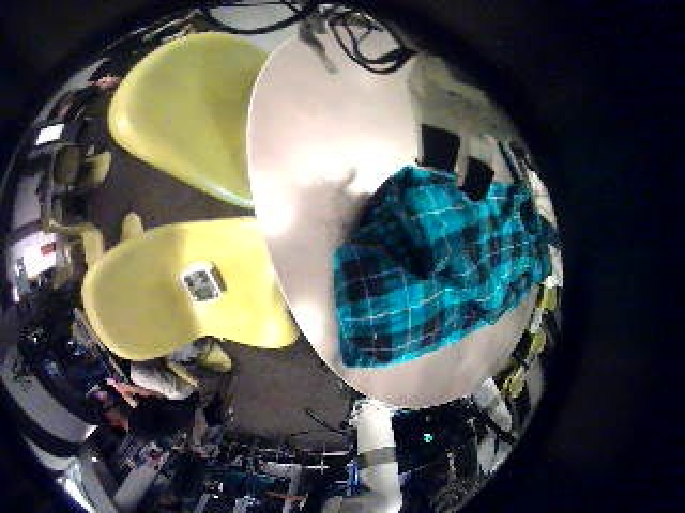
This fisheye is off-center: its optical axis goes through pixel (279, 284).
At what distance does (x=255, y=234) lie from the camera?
477 millimetres

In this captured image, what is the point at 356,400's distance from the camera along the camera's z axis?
0.31m

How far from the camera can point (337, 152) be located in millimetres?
125

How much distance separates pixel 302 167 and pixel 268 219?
0.213ft

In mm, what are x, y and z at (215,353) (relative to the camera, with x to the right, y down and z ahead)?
(-553, 608, 1283)

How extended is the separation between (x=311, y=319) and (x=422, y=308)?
5.05 inches

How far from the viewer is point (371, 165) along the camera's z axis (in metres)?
0.12

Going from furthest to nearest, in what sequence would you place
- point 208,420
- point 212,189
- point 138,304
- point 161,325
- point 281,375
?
point 281,375 > point 208,420 > point 161,325 > point 138,304 > point 212,189

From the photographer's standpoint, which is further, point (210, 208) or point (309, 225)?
point (210, 208)

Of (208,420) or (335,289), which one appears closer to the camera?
(335,289)

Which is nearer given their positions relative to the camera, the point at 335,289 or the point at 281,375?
the point at 335,289

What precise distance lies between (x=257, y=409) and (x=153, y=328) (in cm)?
185.1

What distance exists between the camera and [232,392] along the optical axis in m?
1.28

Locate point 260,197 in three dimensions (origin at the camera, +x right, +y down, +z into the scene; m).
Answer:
(-0.020, -0.094, 0.159)

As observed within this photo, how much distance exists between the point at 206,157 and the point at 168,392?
1.23m

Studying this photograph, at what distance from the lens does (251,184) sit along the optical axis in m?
0.16

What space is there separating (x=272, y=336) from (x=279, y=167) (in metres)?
0.56

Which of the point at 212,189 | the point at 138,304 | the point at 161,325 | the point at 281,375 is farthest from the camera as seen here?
the point at 281,375

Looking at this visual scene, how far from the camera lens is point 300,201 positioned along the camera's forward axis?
5.99 inches

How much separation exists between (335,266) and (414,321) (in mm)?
104

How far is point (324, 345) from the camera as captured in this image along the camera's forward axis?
0.21m

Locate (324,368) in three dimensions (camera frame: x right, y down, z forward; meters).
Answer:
(0.382, 0.704, 1.215)

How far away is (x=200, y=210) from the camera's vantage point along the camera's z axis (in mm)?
1015
